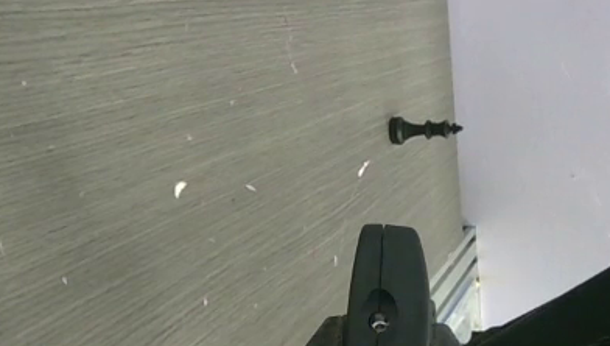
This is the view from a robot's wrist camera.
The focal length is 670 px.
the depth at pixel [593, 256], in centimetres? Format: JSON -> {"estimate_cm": 78.8}
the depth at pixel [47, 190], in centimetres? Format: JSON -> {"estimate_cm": 28.1}
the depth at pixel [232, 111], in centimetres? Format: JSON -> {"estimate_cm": 39.6}
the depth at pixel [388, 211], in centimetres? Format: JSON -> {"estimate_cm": 60.3}
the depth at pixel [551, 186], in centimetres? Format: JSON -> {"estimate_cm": 79.1}
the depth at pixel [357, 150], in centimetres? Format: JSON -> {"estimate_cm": 54.6}
